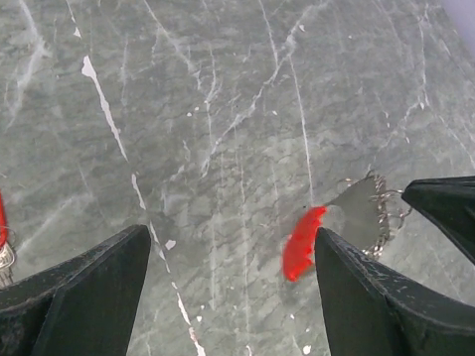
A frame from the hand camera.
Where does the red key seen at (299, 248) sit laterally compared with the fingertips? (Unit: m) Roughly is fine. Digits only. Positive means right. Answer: +0.04
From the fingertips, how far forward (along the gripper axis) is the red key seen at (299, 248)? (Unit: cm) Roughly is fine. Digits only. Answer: 9
